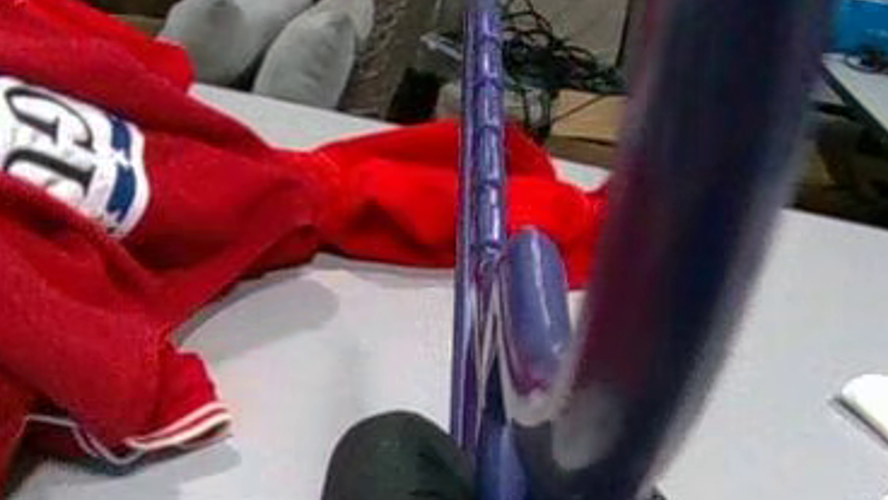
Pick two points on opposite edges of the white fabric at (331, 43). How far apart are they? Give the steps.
Physical span ≈ 10.2 cm
Edge pixels: (289, 25), (355, 54)
Span in the image = √((355 - 289)² + (54 - 25)²) = 72 px
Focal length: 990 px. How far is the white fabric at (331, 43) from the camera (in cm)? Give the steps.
Distance from the camera = focal length · physical span / span in the image = 990 · 10.2 / 72 = 140.2 cm
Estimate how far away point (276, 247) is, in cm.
48.6
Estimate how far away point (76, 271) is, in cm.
33.4
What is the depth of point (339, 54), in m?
1.362
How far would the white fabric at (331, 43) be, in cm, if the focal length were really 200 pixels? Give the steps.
Distance from the camera = focal length · physical span / span in the image = 200 · 10.2 / 72 = 28.3 cm
